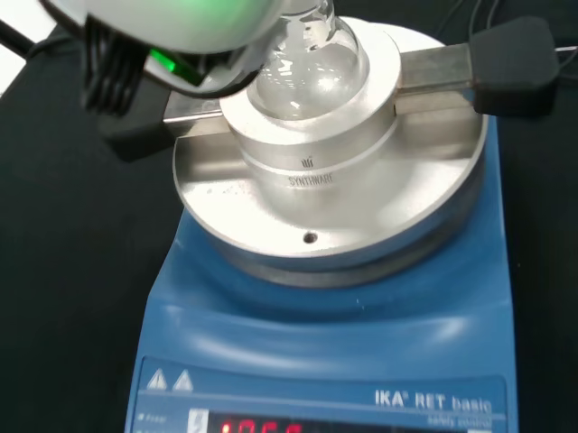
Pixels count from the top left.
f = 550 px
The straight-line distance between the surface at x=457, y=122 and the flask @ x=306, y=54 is 7 cm.
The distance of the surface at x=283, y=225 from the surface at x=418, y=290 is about 7 cm.
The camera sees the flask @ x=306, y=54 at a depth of 22 cm.
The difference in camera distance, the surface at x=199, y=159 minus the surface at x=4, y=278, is -9 cm.
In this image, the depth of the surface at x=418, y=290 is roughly 25 cm.
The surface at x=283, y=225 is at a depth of 25 cm.
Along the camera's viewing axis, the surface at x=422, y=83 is 23 cm out.
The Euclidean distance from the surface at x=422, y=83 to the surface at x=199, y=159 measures 11 cm.
